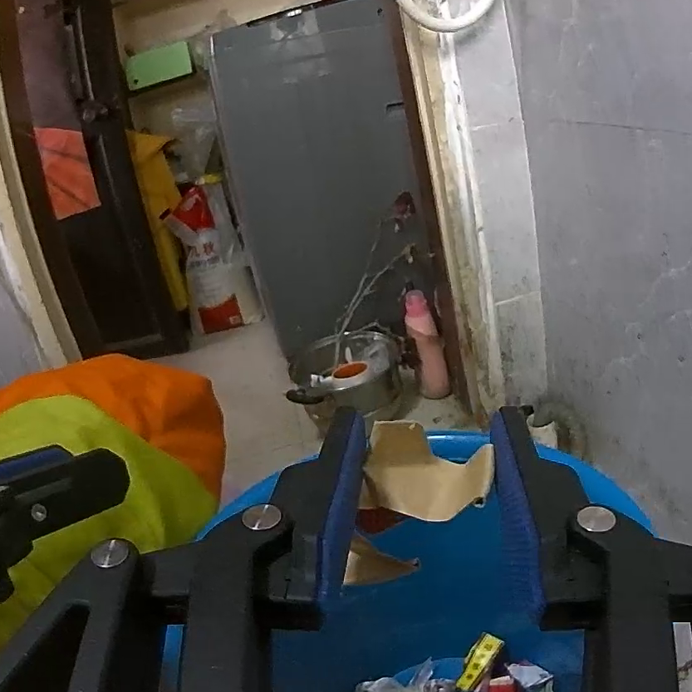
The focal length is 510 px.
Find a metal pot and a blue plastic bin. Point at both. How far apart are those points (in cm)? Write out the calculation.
Metal pot: at (371, 389), depth ≈ 97.5 cm
Blue plastic bin: at (385, 629), depth ≈ 38.0 cm
Gap in the image plane ≈ 12.4 cm
Depth gap = 97.5 − 38.0 = 59.5 cm
Distance = √(gap in the image plane² + depth gap²) = √(12.4² + 59.5²) = 60.8 cm
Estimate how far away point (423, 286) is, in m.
1.14
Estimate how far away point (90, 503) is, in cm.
12.1
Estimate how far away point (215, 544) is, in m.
0.07
